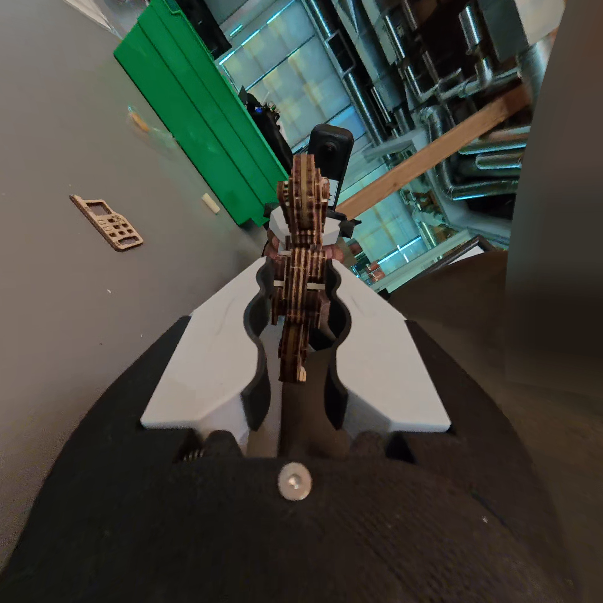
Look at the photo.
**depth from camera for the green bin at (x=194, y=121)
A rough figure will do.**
37 cm

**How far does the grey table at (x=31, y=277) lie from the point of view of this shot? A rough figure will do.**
12 cm

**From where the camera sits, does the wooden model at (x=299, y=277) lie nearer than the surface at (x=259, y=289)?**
no

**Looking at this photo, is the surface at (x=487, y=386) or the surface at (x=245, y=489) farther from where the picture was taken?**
the surface at (x=487, y=386)

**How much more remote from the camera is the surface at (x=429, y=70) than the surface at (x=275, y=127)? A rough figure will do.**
181 cm

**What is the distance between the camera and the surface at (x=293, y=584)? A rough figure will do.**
4 cm

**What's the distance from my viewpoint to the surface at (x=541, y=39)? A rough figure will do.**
187 cm

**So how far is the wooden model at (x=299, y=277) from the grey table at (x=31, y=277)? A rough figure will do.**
11 cm

